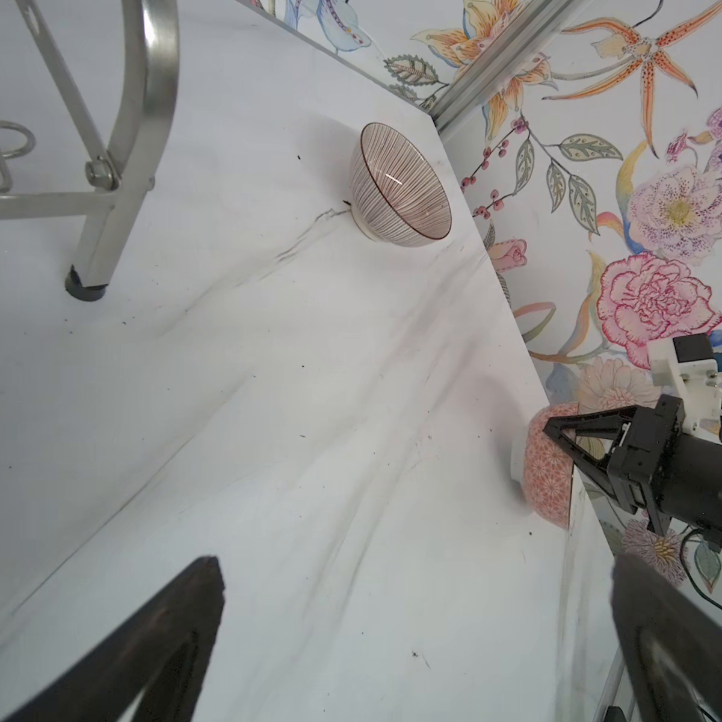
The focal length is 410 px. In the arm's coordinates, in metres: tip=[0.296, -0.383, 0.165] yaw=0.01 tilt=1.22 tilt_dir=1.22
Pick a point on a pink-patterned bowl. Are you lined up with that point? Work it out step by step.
Pink-patterned bowl: at (382, 201)
Where the gripper would land if it went straight down: (175, 620)
Gap right in the picture ≈ 0.054 m
Gap up in the picture ≈ 0.274 m
Picture right, in the arm's axes = (cos(yaw), sin(yaw)) = (cos(0.01), sin(0.01)) = (1.000, 0.010)
Picture up, in the arm's axes = (-sin(yaw), cos(yaw)) = (-0.010, 1.000)
Move = gap right × picture right + gap up × picture up = 0.054 × (1.000, 0.010) + 0.274 × (-0.010, 1.000) = (0.051, 0.275) m
Target = tip + move = (0.296, -0.383) + (0.051, 0.275) = (0.347, -0.108) m
Distance to move = √(0.051² + 0.275²) = 0.280 m
Lined up (within 0.02 m)? 0.280 ≥ 0.02, so no
